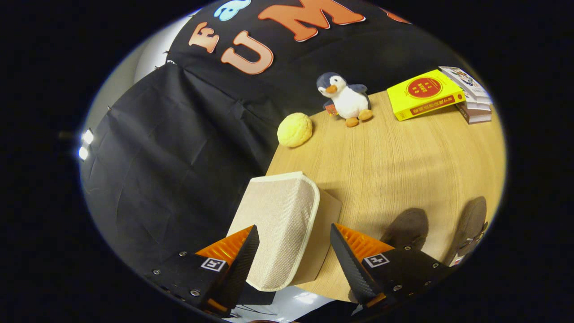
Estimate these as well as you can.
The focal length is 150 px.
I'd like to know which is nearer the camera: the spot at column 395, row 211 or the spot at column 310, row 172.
the spot at column 395, row 211
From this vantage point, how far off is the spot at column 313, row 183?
around 25 centimetres
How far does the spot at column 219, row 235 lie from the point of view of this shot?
around 74 centimetres
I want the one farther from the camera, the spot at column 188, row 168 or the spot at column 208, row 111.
the spot at column 208, row 111
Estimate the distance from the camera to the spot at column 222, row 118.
around 91 centimetres
